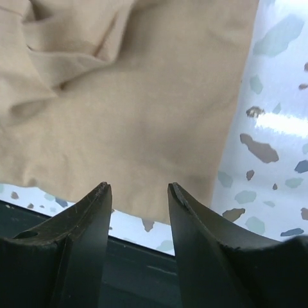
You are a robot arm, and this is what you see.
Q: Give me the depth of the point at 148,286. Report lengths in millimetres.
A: 260mm
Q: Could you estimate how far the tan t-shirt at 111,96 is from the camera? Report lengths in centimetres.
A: 18.0cm
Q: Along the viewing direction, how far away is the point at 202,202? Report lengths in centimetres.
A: 20.1cm
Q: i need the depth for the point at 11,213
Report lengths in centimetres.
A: 27.0cm
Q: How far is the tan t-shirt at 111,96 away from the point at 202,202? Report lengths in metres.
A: 0.107m
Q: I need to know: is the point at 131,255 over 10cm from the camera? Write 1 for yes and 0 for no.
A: 1
